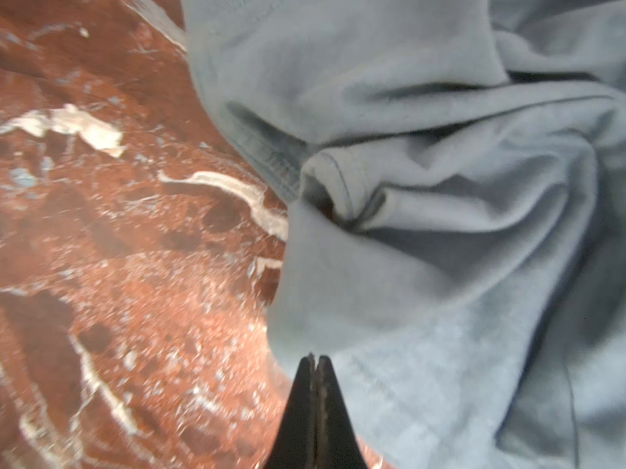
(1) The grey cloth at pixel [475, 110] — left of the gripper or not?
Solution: nope
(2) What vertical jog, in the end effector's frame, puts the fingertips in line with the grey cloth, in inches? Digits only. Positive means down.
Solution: -2.9
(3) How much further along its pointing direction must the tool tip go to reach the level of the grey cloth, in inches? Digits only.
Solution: 1.5
